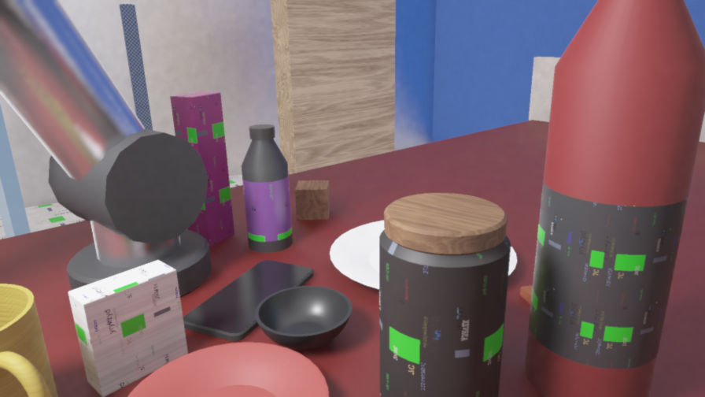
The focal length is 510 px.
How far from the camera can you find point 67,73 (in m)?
0.428

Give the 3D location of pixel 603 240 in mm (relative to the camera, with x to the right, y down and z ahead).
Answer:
(156, 26, 318)

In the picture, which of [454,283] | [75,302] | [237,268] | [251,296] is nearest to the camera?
[454,283]

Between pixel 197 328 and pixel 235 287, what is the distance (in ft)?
0.238

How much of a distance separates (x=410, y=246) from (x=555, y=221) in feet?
0.348

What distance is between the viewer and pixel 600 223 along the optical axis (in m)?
0.316

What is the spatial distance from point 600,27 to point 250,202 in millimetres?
425

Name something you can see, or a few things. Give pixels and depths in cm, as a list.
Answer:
- jar (442,296): 30.5 cm
- bottle (266,192): 60.6 cm
- box (129,325): 38.9 cm
- phone (243,298): 50.6 cm

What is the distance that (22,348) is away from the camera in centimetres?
31.9

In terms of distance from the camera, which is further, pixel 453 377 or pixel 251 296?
pixel 251 296

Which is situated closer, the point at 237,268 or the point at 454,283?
the point at 454,283

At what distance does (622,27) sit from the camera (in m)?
0.293

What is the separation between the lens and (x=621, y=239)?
31.4 centimetres

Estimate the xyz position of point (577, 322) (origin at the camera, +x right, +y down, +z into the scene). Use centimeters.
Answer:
(15.0, 8.3, 34.2)

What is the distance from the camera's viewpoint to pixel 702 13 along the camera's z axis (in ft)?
7.724

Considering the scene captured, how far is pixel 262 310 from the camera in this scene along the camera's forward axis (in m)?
0.454

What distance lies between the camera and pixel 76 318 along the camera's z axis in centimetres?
38.0

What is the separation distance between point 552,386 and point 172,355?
0.297 metres
